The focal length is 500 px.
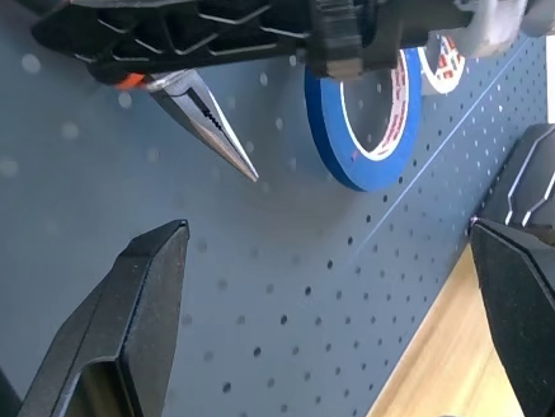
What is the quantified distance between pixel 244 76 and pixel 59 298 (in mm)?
126

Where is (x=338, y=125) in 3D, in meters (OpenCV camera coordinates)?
(0.033, -0.044, 0.269)

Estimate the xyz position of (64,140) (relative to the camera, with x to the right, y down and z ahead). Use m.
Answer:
(-0.072, -0.023, 0.176)

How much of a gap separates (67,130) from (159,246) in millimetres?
90

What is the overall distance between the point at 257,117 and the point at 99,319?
17.3cm

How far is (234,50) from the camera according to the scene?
15.4 cm

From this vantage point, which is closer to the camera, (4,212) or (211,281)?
(4,212)

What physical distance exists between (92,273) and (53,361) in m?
0.113

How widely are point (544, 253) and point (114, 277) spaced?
0.281 feet

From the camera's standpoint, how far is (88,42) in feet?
0.526

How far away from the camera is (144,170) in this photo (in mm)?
201

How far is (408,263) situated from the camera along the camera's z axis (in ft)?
1.265

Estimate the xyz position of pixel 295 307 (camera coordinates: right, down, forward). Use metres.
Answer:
(0.010, 0.055, 0.279)

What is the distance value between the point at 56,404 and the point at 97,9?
116 mm

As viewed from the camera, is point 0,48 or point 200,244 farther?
point 200,244

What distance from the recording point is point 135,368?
0.277 ft

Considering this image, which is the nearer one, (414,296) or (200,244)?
(200,244)

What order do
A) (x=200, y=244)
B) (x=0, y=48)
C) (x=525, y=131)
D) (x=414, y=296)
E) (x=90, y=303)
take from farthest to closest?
1. (x=525, y=131)
2. (x=414, y=296)
3. (x=200, y=244)
4. (x=0, y=48)
5. (x=90, y=303)

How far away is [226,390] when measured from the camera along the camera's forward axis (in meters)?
0.244

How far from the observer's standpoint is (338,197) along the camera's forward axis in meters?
0.304

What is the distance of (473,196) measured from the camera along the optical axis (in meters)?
0.480

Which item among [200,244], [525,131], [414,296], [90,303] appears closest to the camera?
[90,303]

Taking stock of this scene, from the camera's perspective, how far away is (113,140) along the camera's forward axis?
0.191 m
